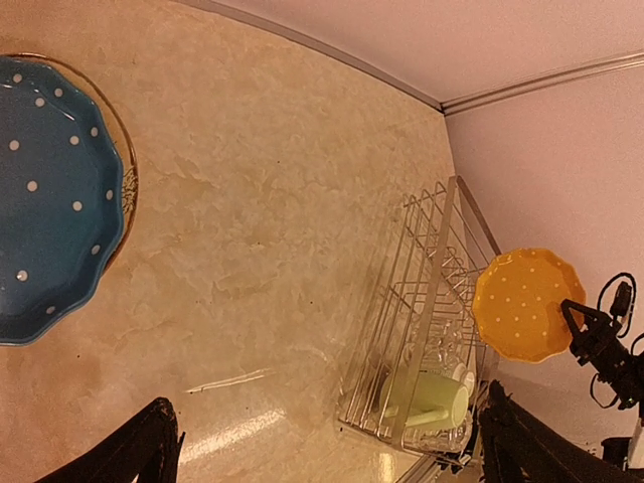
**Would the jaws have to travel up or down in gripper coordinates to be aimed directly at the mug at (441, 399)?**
Down.

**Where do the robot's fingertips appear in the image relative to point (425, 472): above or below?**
Above.

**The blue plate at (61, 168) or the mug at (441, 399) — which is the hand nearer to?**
The blue plate.

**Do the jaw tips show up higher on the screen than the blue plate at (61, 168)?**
No.

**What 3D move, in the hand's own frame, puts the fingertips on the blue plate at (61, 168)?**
Left: 185 mm, up: 46 mm and forward: 142 mm.

